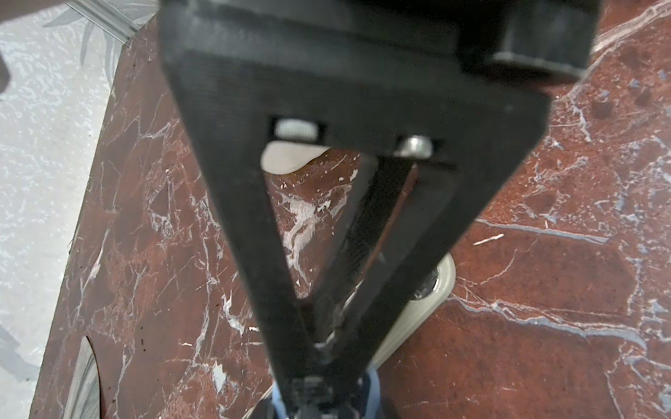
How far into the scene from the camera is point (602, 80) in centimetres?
18.4

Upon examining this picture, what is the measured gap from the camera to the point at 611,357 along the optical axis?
0.490ft

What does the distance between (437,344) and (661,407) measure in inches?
3.49

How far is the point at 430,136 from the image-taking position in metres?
0.06

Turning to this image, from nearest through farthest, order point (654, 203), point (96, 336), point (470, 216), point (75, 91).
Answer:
1. point (470, 216)
2. point (654, 203)
3. point (96, 336)
4. point (75, 91)

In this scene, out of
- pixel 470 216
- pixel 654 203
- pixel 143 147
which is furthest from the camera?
pixel 143 147

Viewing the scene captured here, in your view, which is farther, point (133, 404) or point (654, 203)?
point (133, 404)

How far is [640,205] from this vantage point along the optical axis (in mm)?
160

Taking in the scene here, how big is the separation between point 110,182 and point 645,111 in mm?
587

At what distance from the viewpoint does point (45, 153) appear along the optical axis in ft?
1.86

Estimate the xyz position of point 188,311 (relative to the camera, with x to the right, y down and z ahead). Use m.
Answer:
(-0.135, 0.088, 0.320)

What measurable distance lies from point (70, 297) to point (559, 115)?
22.97 inches

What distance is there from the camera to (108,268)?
43.4 cm

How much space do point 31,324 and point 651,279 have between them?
683 millimetres

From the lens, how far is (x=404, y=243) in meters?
0.08

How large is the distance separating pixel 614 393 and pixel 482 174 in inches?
5.51

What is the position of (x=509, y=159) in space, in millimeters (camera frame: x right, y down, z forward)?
(32, -9, 67)

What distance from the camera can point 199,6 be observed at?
48mm

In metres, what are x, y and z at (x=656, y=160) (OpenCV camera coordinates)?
(0.145, -0.020, 0.162)

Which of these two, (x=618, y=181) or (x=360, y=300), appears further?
(x=618, y=181)

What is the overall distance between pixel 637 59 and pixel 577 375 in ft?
0.48

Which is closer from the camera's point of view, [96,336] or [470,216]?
[470,216]

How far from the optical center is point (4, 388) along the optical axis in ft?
1.50
